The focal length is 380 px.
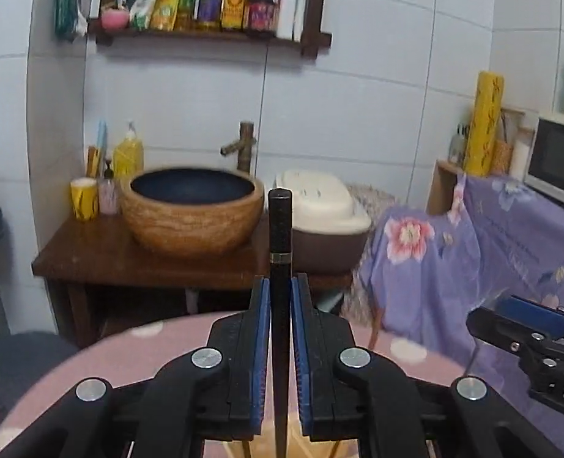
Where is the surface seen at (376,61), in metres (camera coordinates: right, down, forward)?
(0.325, -0.564, 1.157)

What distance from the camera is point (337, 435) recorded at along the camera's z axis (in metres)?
0.069

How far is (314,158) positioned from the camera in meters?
1.264

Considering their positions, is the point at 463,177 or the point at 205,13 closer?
the point at 205,13

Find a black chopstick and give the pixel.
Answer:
(280, 331)

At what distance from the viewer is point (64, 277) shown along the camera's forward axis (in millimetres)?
778

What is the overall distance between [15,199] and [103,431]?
92.5cm

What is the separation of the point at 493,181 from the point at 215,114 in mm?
914

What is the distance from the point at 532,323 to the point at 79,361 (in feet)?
1.974

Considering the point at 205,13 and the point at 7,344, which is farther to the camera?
the point at 205,13

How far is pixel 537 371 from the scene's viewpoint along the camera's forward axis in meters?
0.129

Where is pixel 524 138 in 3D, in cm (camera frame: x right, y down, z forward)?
(78.8, -27.3, 100.6)

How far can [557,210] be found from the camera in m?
0.820

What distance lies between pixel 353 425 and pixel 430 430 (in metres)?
0.017

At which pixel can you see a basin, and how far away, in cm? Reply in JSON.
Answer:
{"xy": [194, 214], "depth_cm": 81.1}

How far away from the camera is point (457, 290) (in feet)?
3.074

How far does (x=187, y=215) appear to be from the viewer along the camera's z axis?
0.808m

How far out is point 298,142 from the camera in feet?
4.042

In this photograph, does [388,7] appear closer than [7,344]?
No
